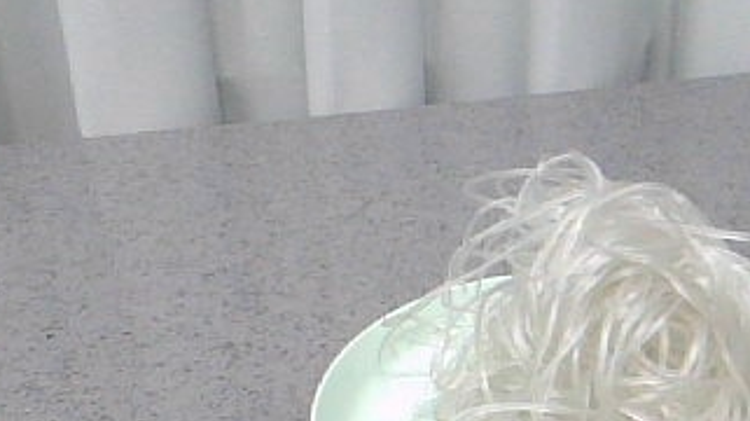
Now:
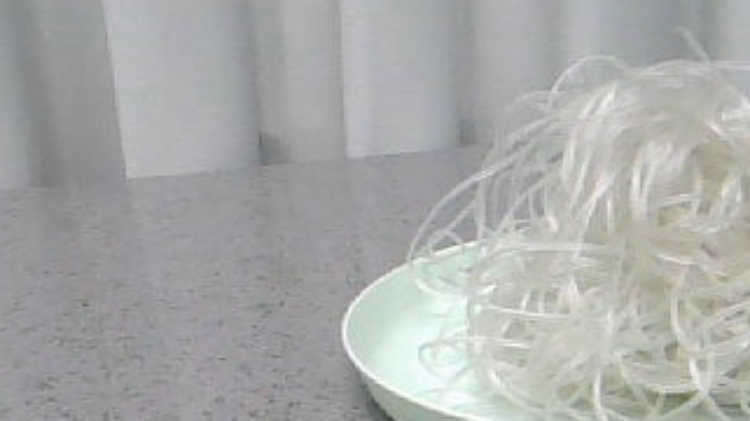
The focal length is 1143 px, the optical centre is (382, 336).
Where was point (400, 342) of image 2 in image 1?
out of view
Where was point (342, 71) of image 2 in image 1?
[304, 26]
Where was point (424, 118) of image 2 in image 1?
[388, 76]
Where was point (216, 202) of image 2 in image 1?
[177, 182]
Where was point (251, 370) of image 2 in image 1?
out of view
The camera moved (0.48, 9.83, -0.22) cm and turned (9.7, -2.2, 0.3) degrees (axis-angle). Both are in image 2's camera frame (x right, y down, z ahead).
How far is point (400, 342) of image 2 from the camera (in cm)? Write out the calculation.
Match in image 1: out of view, so can't triangulate
Depth ≈ 40.7 cm
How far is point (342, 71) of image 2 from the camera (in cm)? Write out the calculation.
Match in image 1: (304, 26)
Lens distortion: small
Corrected for the turn = (304, 26) rotated by (-9.7, 2.2, -0.3) degrees = (349, 227)
Shift in y = 227 - 71 = 156 px
Pixels from centre = 227 - 336 = -109 px
Depth = (focal length · move down - pixels from centre · move ahead) / shift = (1143 · 9.83 - (-109) · (-0.22)) / 156 = (11235.69 - 23.98) / 156 = 11211.71 / 156 = 71.9 cm
